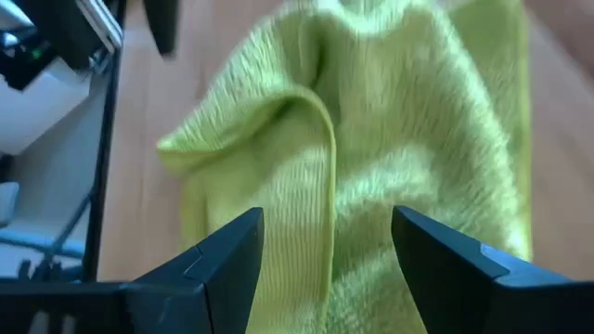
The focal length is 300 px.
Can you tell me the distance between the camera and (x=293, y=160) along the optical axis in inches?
5.50

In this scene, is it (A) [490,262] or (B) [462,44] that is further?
(B) [462,44]

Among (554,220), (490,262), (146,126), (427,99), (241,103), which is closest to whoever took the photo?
(490,262)

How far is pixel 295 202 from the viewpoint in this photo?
131mm

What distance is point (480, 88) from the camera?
12.5 cm

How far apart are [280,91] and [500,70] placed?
0.101 metres

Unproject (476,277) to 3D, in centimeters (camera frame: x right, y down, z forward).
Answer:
(3.7, 2.3, 6.2)

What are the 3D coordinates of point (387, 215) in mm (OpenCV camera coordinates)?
(34, 19, 121)

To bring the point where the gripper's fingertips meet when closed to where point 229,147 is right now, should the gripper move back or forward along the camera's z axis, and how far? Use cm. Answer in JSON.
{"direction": "forward", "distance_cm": 5.7}

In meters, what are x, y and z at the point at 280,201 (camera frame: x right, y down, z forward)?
(-0.009, 0.015, 0.134)

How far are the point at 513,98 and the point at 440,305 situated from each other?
0.097 metres

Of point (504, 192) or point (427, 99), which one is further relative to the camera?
point (427, 99)

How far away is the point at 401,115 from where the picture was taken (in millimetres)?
133

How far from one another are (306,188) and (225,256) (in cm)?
6.6

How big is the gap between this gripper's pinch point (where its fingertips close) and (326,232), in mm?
16

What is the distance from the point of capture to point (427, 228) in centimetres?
8.4

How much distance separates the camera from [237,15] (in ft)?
0.823

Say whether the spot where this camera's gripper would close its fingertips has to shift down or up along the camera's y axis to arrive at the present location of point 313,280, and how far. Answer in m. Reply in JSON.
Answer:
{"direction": "down", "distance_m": 0.028}

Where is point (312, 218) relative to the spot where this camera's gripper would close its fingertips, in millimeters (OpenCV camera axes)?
(-6, 3, 18)

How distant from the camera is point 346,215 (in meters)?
0.124

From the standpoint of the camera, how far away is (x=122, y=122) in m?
0.289

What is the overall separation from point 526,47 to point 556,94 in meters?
0.026

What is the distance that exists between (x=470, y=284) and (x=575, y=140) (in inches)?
3.45

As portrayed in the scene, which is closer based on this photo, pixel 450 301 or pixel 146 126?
pixel 450 301

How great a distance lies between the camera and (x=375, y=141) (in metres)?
0.134

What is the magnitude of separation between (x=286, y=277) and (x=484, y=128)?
0.329 feet

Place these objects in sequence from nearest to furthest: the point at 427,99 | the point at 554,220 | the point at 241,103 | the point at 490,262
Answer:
1. the point at 490,262
2. the point at 554,220
3. the point at 427,99
4. the point at 241,103
